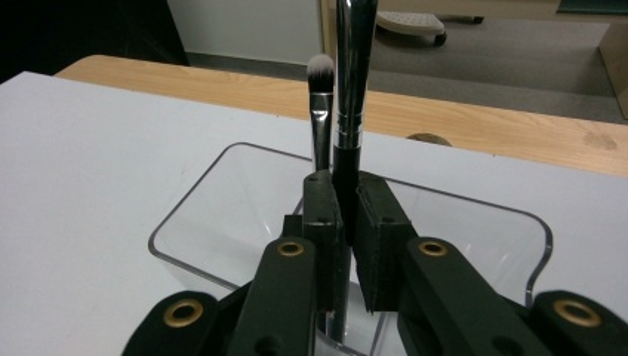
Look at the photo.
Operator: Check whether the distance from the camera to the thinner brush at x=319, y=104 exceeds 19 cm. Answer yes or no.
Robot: No
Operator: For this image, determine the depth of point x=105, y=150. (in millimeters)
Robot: 317 mm
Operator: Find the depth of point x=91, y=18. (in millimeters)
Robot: 1154 mm
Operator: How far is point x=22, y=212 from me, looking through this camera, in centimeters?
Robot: 27.0 cm
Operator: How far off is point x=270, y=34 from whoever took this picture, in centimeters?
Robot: 143.0 cm
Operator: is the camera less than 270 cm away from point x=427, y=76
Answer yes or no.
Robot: Yes
